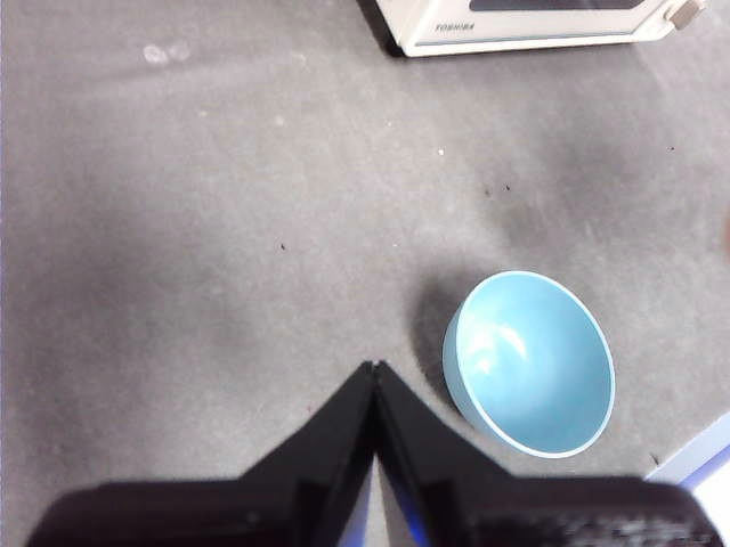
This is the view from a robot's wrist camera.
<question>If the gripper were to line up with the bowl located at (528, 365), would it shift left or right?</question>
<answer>right</answer>
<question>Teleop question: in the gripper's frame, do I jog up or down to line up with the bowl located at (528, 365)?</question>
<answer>Down</answer>
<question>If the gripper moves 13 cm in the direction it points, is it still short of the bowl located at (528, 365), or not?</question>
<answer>Yes</answer>
